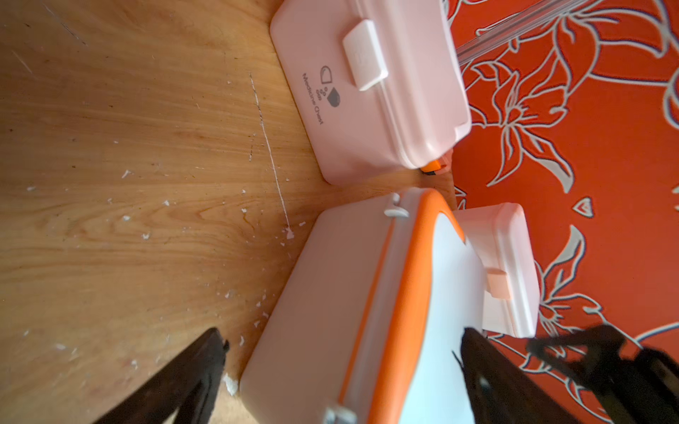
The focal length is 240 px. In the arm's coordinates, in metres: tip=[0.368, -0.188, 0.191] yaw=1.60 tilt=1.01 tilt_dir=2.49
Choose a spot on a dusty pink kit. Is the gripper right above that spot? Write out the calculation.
Dusty pink kit: pixel (367, 92)
Spot straight below the gripper: (209, 302)
Error right in the picture ≈ 0.083 m
Error up in the picture ≈ 0.181 m
Picture right, in the arm's axes = (cos(yaw), sin(yaw)) = (cos(1.60), sin(1.60)) = (-0.029, 1.000)
Picture up, in the arm's axes = (-sin(yaw), cos(yaw)) = (-1.000, -0.029)
Move = error right · picture right + error up · picture up = 0.083 · (-0.029, 1.000) + 0.181 · (-1.000, -0.029) = (-0.183, 0.078) m
New position = tip + move = (0.368, -0.188) + (-0.183, 0.078) = (0.185, -0.110) m
Distance to move = √((-0.183)² + 0.078²) = 0.199 m
Lined up (within 0.02 m)? 0.199 ≥ 0.02, so no
